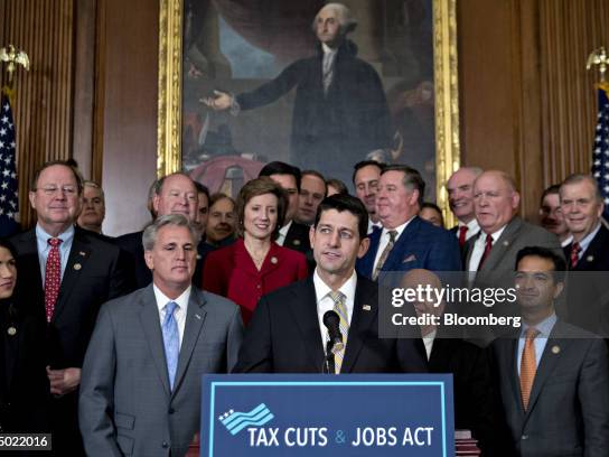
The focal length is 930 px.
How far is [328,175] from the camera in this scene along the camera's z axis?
27.0 feet

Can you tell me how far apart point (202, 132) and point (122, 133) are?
0.70 metres

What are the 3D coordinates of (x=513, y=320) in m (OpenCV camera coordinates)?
(1.06, 0.47, 4.72)

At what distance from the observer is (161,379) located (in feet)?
13.7

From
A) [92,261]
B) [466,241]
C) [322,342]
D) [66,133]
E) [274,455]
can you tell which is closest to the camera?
[274,455]

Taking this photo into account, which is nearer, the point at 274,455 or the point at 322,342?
the point at 274,455

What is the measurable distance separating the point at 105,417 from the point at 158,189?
1749 mm

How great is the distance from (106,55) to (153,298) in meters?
4.54

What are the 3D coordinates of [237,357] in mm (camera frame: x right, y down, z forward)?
(-295, 573, 4114)

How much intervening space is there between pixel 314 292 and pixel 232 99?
4637 mm

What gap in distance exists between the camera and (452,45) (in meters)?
8.43

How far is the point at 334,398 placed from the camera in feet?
9.40

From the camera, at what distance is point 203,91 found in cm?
834

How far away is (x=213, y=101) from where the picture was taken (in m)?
8.34

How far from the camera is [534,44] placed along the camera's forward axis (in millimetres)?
8512

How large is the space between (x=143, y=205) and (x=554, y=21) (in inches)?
161

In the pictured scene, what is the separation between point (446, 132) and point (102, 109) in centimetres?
308

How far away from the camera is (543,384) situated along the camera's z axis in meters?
4.38

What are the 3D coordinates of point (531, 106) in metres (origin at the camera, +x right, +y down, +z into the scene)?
(2.05, -1.10, 8.38)

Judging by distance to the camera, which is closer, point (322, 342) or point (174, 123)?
point (322, 342)

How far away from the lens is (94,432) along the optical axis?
4.06m

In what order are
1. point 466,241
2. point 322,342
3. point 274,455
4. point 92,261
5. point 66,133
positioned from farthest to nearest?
1. point 66,133
2. point 466,241
3. point 92,261
4. point 322,342
5. point 274,455

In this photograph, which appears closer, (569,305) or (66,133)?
(569,305)
